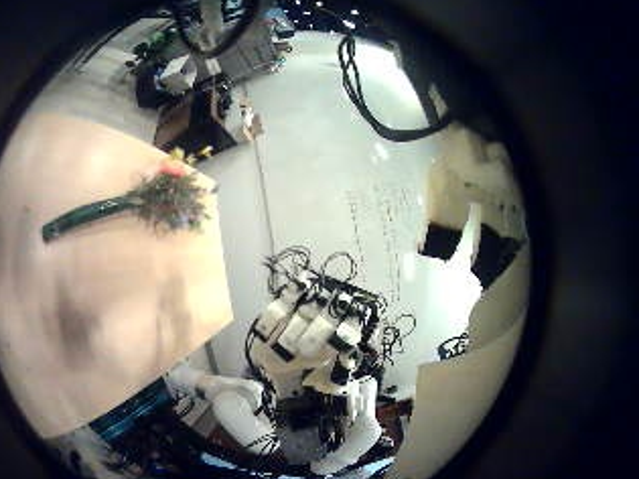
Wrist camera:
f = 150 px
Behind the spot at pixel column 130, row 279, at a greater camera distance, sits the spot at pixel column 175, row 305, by 5.1 inches.
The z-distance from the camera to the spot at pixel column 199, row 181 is 21.0 inches.
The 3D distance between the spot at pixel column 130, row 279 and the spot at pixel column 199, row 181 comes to 21.1 inches.
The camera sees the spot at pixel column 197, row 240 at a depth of 18.5 inches.
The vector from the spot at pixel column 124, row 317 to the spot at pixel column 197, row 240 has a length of 15.8 inches.
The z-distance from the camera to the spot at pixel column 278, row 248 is 44.1 inches.
